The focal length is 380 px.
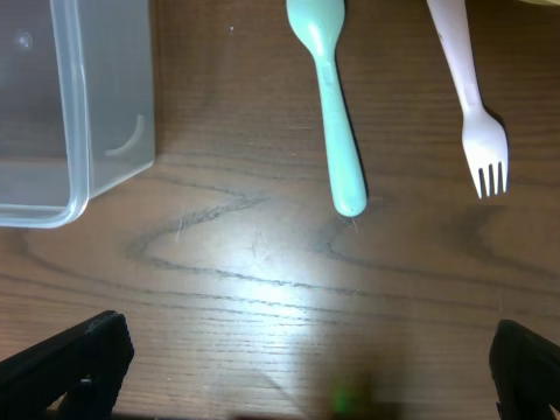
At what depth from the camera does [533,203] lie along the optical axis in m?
0.238

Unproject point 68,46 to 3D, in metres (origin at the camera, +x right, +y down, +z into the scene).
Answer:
(-0.085, -0.066, 0.157)

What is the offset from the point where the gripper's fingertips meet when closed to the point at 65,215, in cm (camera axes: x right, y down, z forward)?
(-10.1, -3.2, 7.9)

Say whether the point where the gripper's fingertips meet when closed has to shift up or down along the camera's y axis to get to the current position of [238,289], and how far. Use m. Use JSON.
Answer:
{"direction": "down", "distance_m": 0.025}

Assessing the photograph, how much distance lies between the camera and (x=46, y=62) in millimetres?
257

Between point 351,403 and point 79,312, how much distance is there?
0.230m

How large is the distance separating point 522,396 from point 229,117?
217 mm

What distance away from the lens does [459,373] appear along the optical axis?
281mm

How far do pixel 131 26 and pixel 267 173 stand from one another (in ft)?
0.396

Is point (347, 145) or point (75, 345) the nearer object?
point (75, 345)

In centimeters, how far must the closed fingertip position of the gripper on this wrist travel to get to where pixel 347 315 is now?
19.6

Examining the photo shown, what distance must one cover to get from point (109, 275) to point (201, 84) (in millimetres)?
162

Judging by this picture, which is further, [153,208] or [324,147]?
[153,208]

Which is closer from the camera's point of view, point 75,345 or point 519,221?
point 75,345

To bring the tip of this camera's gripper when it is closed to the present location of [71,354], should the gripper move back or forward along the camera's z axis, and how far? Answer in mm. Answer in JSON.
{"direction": "back", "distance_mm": 18}

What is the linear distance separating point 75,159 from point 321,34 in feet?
0.493

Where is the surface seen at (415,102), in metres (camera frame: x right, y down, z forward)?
(0.085, -0.068, 0.231)

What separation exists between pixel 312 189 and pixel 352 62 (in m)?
0.085

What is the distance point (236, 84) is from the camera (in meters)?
0.244

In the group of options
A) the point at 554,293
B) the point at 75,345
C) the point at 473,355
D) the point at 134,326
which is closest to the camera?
the point at 75,345

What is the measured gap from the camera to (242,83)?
0.244m

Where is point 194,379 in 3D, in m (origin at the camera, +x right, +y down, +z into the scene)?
(-0.070, 0.140, 0.316)

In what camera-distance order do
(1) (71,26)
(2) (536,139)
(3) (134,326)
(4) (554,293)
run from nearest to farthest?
(1) (71,26) < (2) (536,139) < (4) (554,293) < (3) (134,326)

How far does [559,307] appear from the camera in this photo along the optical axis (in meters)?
0.255

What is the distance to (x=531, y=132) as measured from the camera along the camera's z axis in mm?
226

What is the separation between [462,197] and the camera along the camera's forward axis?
24.4 cm

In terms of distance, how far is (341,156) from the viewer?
0.800 feet
